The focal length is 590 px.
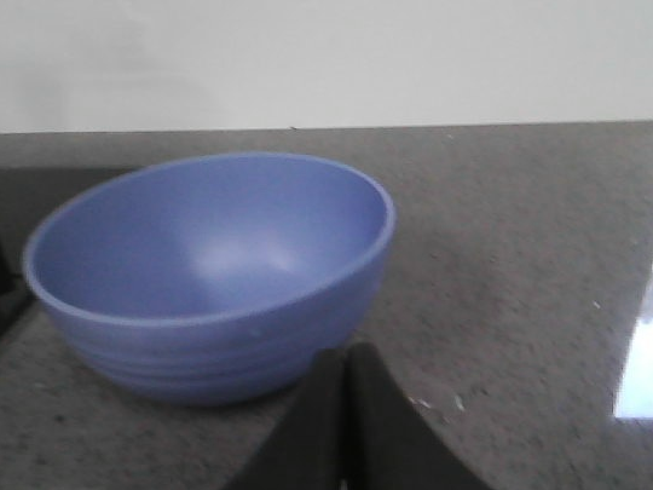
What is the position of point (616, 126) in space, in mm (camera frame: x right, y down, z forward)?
(261, -107, 524)

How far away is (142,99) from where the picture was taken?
22.35 inches

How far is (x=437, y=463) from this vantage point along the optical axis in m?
0.074

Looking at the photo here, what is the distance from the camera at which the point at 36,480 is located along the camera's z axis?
0.765 ft

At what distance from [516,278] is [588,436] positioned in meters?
0.112

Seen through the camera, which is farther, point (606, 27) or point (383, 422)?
point (606, 27)

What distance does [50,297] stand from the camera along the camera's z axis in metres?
0.212

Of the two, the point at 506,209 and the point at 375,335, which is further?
the point at 506,209

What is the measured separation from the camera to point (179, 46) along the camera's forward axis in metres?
0.539

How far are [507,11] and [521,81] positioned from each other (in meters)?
0.063

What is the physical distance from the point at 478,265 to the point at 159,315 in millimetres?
179

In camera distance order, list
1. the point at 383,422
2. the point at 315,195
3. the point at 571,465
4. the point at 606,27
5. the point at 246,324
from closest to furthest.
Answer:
the point at 383,422 → the point at 246,324 → the point at 571,465 → the point at 315,195 → the point at 606,27

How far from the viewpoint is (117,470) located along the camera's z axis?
0.234 m

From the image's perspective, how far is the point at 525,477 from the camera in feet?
0.717

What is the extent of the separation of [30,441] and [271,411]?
0.098 metres

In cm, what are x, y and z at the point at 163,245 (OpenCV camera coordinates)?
(-8.4, 0.0, 30.9)

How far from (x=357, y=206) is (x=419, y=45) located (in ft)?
0.944

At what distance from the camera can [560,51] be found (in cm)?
51.6

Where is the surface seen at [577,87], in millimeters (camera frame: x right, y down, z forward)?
(228, -143, 530)

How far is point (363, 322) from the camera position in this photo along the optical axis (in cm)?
30.3

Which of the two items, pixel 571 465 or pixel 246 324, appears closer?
pixel 246 324

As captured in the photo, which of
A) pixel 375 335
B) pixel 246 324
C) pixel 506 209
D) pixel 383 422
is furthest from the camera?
pixel 506 209

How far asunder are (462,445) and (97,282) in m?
0.177
